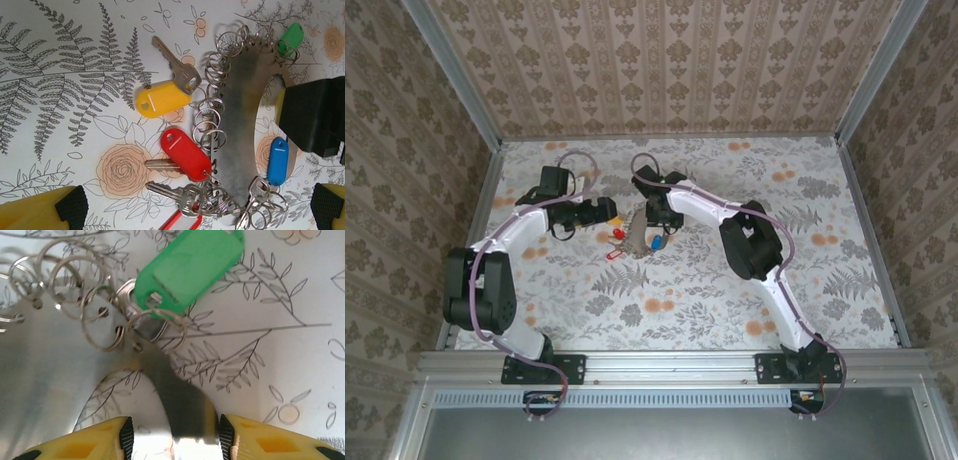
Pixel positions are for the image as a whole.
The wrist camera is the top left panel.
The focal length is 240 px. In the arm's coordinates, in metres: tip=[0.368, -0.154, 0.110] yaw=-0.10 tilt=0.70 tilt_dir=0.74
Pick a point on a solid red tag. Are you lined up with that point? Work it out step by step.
Solid red tag: at (185, 153)
Where the gripper would land if lowered straight down: (136, 162)
Offset right in the image ~ 0.036 m
Offset up in the image ~ 0.006 m
Image right, in the arm's axes = (cos(yaw), sin(yaw)) = (cos(-0.10), sin(-0.10)) = (0.995, -0.100)
Image up, in the arm's axes = (-sin(yaw), cos(yaw)) = (0.100, 0.995)
Move = offset right * image right + offset up * image up = 0.036 * (0.995, -0.100) + 0.006 * (0.100, 0.995) = (0.036, 0.002) m
Goal = tip + move = (0.368, -0.154) + (0.036, 0.002) = (0.404, -0.152) m
Length of the move = sqrt(0.036**2 + 0.002**2) = 0.036 m
Lined up (within 0.02 m)? 0.036 >= 0.02, so no
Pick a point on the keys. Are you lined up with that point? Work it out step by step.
Keys: at (180, 197)
Where the gripper would land if lowered straight down: (136, 162)
Offset right in the image ~ 0.037 m
Offset up in the image ~ -0.032 m
Image right, in the arm's axes = (cos(yaw), sin(yaw)) = (cos(-0.10), sin(-0.10)) = (0.995, -0.100)
Image up, in the arm's axes = (-sin(yaw), cos(yaw)) = (0.100, 0.995)
Move = offset right * image right + offset up * image up = 0.037 * (0.995, -0.100) + (-0.032) * (0.100, 0.995) = (0.034, -0.036) m
Goal = tip + move = (0.368, -0.154) + (0.034, -0.036) = (0.402, -0.190) m
Length of the move = sqrt(0.034**2 + (-0.036)**2) = 0.050 m
Lined up (within 0.02 m)? 0.050 >= 0.02, so no
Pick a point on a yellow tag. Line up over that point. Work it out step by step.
Yellow tag: at (157, 99)
Where the gripper would land if lowered straight down: (136, 162)
Offset right in the image ~ 0.014 m
Offset up in the image ~ 0.047 m
Image right, in the arm's axes = (cos(yaw), sin(yaw)) = (cos(-0.10), sin(-0.10)) = (0.995, -0.100)
Image up, in the arm's axes = (-sin(yaw), cos(yaw)) = (0.100, 0.995)
Move = offset right * image right + offset up * image up = 0.014 * (0.995, -0.100) + 0.047 * (0.100, 0.995) = (0.019, 0.045) m
Goal = tip + move = (0.368, -0.154) + (0.019, 0.045) = (0.387, -0.109) m
Length of the move = sqrt(0.019**2 + 0.045**2) = 0.049 m
Lined up to begin with (within 0.02 m)? 0.049 >= 0.02, so no
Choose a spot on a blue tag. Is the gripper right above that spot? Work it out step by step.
Blue tag: at (277, 160)
Where the gripper would land if lowered straight down: (136, 162)
Offset right in the image ~ 0.146 m
Offset up in the image ~ -0.012 m
Image right, in the arm's axes = (cos(yaw), sin(yaw)) = (cos(-0.10), sin(-0.10)) = (0.995, -0.100)
Image up, in the arm's axes = (-sin(yaw), cos(yaw)) = (0.100, 0.995)
Move = offset right * image right + offset up * image up = 0.146 * (0.995, -0.100) + (-0.012) * (0.100, 0.995) = (0.144, -0.027) m
Goal = tip + move = (0.368, -0.154) + (0.144, -0.027) = (0.512, -0.181) m
Length of the move = sqrt(0.144**2 + (-0.027)**2) = 0.147 m
Lined up (within 0.02 m)? 0.147 >= 0.02, so no
